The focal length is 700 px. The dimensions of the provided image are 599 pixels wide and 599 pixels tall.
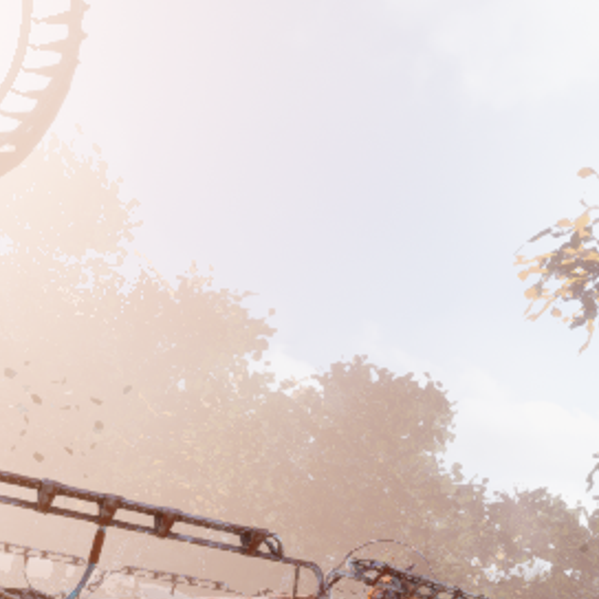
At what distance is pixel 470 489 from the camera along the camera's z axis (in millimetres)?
62236

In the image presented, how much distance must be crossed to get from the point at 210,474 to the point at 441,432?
25.2 metres

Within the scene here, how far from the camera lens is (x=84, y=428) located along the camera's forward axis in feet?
209

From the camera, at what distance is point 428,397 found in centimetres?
6302

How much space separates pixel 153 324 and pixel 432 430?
2999 cm

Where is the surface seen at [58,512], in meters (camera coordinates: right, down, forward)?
(-1.20, 1.11, 3.61)

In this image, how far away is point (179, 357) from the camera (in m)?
71.7

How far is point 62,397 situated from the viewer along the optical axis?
63239 mm

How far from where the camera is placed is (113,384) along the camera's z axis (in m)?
65.8

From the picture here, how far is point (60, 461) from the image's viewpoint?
59.2 meters

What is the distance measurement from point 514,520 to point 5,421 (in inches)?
1833

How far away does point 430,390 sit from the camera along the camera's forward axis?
63.8 meters

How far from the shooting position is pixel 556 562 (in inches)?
2252

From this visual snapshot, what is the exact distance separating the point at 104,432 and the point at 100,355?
39.8ft

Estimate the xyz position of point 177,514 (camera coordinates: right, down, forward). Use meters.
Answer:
(-0.63, 1.16, 3.69)

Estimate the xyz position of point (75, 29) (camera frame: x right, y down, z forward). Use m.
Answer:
(-6.10, -7.30, 22.26)
